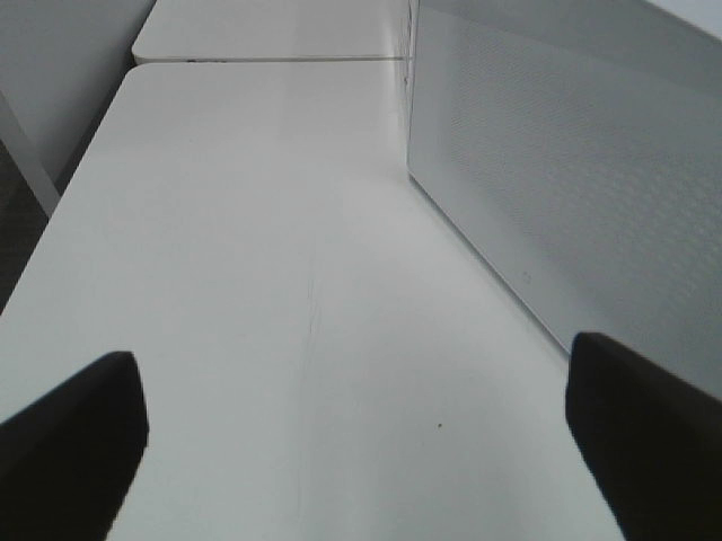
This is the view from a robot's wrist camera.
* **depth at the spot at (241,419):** 0.393 metres
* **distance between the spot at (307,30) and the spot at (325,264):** 0.419 metres
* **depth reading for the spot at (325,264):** 0.487 metres
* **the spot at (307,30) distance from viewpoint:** 0.765 metres
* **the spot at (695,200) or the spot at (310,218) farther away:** the spot at (310,218)
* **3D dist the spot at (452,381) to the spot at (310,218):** 0.206 metres
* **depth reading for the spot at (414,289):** 0.467 metres
